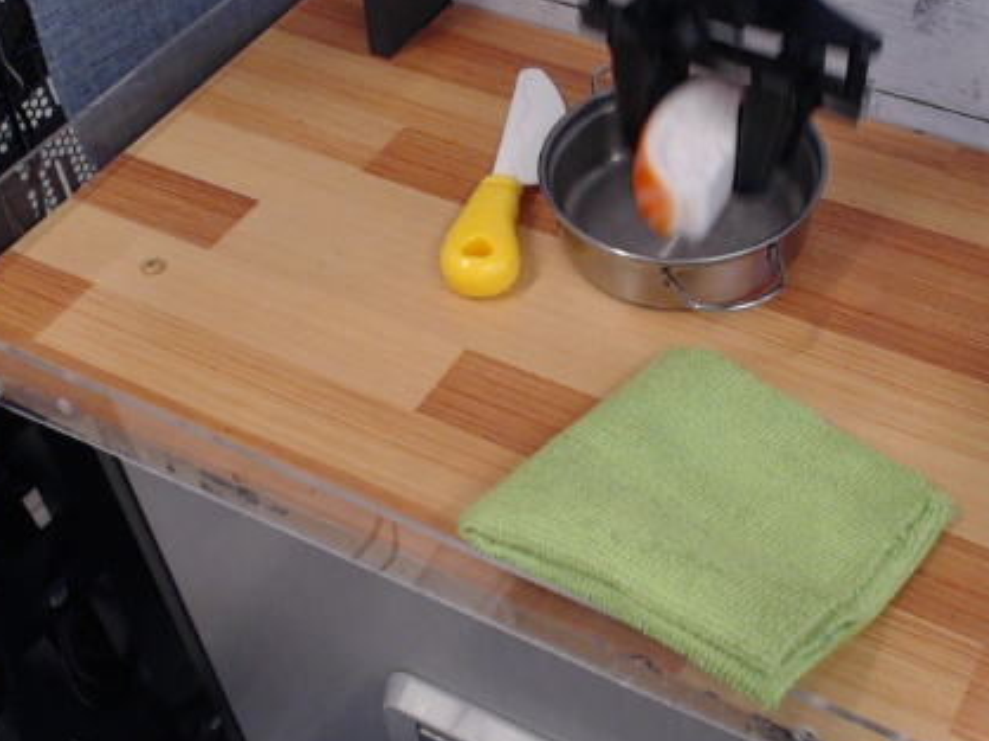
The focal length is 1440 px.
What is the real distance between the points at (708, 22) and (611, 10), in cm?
4.3
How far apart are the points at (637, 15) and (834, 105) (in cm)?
7.0
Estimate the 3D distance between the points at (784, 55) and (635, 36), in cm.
4.9
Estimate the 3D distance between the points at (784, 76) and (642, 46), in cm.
4.8
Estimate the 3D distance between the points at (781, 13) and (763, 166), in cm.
5.1
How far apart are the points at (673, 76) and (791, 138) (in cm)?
4.6
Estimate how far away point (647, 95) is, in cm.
47.4
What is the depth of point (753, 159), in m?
0.464
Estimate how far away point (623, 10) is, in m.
0.461
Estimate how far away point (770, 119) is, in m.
0.450
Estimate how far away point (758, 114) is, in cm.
45.1
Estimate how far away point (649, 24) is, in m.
0.462
